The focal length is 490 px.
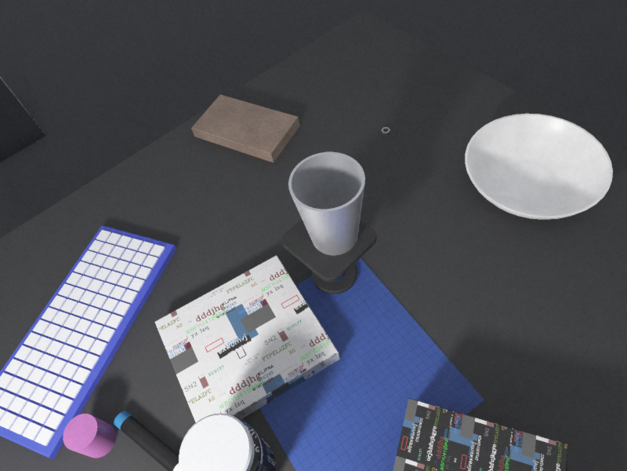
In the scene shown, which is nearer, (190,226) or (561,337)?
(561,337)

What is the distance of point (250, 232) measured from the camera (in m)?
0.72

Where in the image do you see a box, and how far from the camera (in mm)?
(245, 342), 592 mm

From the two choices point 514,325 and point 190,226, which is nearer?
point 514,325

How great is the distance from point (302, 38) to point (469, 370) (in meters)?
1.91

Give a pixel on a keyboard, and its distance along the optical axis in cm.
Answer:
(77, 337), 63.6 cm

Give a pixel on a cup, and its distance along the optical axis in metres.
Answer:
[329,191], 0.561 metres

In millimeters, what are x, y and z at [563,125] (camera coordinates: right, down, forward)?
(364, -159, 706)

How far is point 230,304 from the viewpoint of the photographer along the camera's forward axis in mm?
623

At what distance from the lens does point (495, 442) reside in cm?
45.9

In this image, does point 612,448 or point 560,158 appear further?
point 560,158

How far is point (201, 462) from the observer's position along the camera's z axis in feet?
1.45

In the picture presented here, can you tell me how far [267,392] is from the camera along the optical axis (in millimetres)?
555

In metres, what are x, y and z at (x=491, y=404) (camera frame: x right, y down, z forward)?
(0.200, 0.190, 0.546)

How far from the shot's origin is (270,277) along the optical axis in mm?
639

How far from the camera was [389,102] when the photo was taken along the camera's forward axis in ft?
2.74

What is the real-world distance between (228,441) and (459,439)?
21.9cm

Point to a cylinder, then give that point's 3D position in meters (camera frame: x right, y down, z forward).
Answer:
[89,436], at (-0.246, 0.220, 0.534)

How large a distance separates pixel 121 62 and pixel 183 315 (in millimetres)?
1971

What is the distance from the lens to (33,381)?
2.003 ft

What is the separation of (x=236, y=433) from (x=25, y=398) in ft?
1.05
